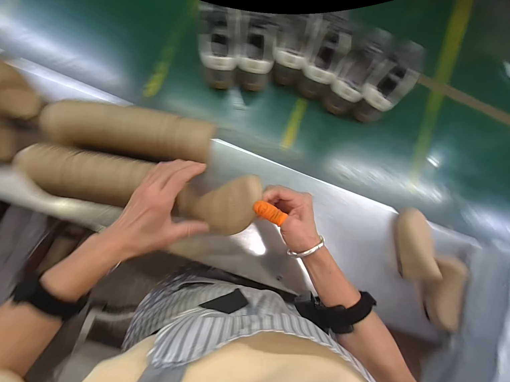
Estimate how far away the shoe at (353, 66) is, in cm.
59.4
